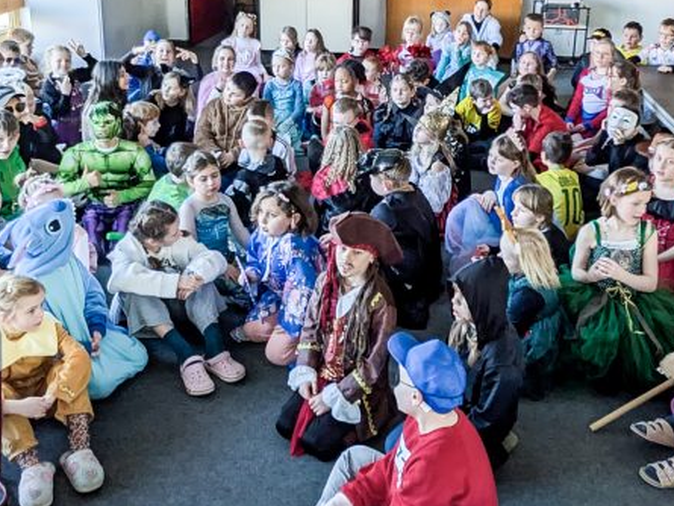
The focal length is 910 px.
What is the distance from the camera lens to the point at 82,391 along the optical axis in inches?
136

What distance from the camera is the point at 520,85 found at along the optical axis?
6.21 metres

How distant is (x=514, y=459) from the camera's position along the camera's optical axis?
3.58 m

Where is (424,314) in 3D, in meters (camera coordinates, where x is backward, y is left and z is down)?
(-4.57, -0.44, 0.31)

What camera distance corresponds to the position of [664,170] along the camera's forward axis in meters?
4.63

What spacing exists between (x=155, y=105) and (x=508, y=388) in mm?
3652

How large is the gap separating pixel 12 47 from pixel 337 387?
16.8 feet

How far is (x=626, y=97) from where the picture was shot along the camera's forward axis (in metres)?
5.79

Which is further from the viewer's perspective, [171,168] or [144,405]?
[171,168]

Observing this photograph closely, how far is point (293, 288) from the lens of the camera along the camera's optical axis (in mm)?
4206

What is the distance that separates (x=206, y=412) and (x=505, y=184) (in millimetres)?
2099

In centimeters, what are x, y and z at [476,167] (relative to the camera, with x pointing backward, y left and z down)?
(-673, -103, -63)

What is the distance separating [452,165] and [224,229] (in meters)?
1.47

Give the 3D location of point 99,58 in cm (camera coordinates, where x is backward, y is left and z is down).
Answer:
(-941, 249, -204)

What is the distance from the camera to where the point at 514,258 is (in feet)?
13.0

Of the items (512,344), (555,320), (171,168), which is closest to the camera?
(512,344)

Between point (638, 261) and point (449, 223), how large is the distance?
3.78 feet

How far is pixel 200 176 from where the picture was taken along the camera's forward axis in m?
4.50

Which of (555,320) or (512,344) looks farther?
(555,320)

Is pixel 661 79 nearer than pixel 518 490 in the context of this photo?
No

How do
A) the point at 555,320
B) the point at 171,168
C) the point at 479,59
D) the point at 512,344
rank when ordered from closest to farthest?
the point at 512,344 → the point at 555,320 → the point at 171,168 → the point at 479,59

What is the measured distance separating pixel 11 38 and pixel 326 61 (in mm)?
2931

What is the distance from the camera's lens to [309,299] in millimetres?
3994
